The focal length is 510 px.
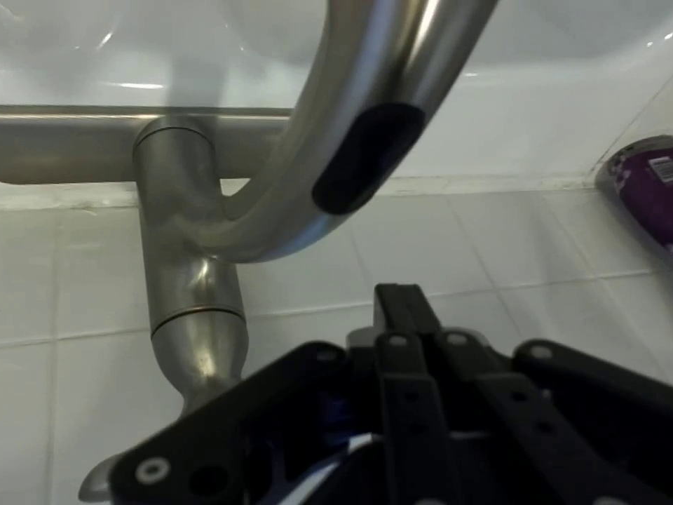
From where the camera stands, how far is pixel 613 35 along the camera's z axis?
1.418 feet

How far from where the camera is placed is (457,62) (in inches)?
4.96

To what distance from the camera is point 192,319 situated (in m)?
0.26

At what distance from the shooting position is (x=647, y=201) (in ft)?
1.61

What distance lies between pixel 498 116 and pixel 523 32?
0.07 meters

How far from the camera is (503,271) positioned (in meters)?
0.45

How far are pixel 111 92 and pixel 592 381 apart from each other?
31.6 cm

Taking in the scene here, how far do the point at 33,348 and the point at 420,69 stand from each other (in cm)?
30.1

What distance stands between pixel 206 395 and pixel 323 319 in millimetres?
141

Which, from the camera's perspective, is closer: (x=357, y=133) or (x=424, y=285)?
(x=357, y=133)

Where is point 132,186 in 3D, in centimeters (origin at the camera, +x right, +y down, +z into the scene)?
(-15.5, -5.0, 38.4)

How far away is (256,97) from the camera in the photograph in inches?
13.96

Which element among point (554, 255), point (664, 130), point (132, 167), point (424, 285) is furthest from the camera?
point (664, 130)

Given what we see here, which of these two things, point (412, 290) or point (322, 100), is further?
point (412, 290)

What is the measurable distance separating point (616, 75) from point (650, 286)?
0.622 ft

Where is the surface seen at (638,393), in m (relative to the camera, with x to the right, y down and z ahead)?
(0.061, 0.028, 0.107)

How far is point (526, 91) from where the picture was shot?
16.72 inches

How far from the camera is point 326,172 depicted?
0.14 meters

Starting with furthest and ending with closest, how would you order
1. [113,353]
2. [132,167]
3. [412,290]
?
[132,167] > [113,353] > [412,290]

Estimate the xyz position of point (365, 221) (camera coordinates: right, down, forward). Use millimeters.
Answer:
(25, -27, 449)

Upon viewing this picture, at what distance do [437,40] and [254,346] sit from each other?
269 mm

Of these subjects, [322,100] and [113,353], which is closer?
[322,100]

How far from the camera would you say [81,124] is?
1.064 feet
